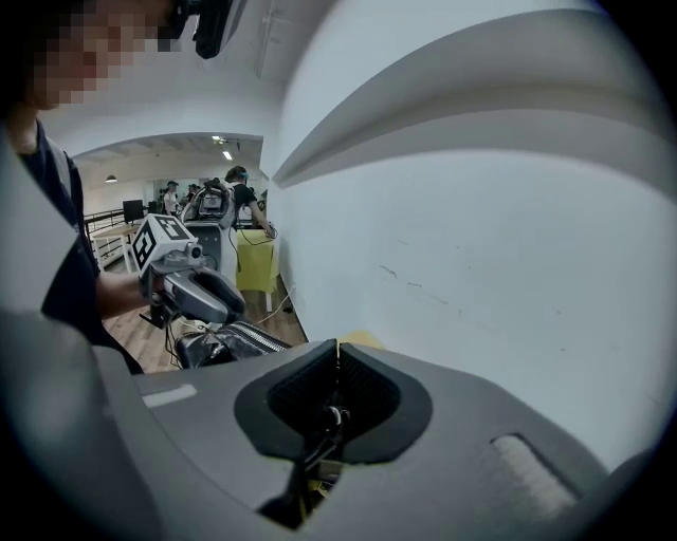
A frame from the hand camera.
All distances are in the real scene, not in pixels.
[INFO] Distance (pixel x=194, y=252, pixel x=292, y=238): 140.6 cm
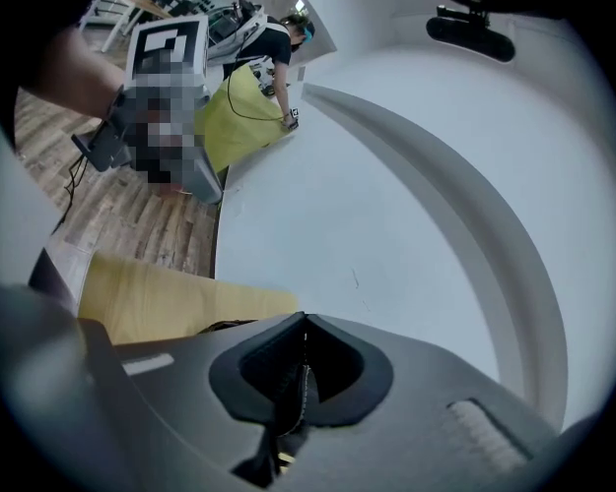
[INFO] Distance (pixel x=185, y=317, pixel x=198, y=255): 95.5 cm
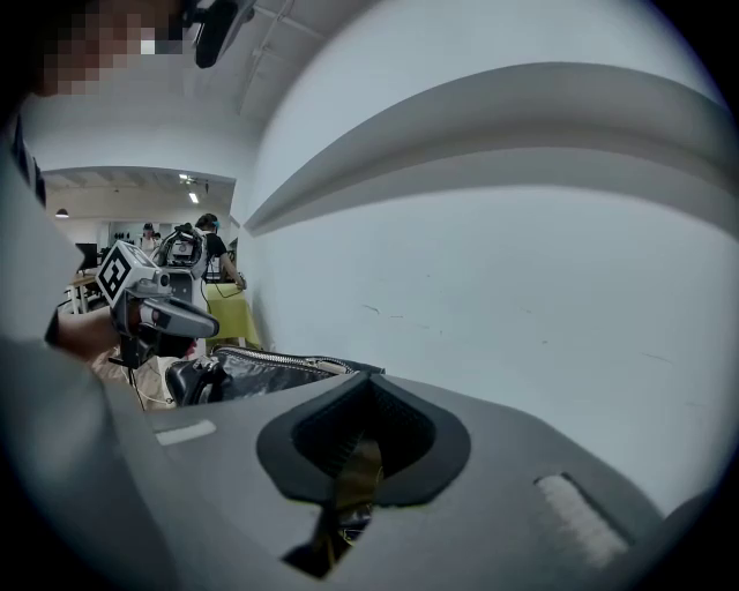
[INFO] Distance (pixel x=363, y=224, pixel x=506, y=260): 43.4 cm
